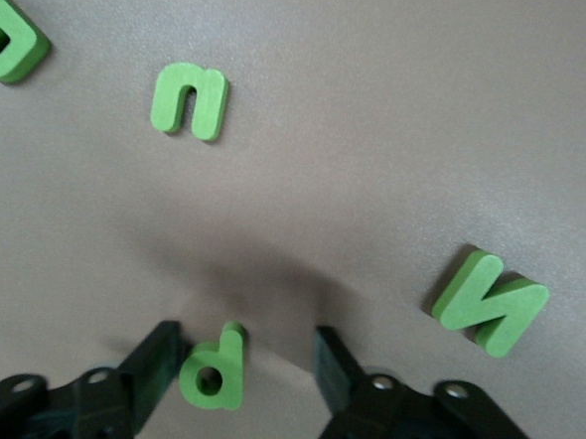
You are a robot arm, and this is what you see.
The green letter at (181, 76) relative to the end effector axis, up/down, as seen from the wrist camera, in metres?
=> Up: 0.108 m.
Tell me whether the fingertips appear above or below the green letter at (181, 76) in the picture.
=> Below.
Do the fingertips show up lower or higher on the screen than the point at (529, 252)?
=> Lower.
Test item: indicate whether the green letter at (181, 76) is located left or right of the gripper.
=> Left.
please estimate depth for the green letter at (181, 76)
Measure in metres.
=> Approximately 0.131 m.
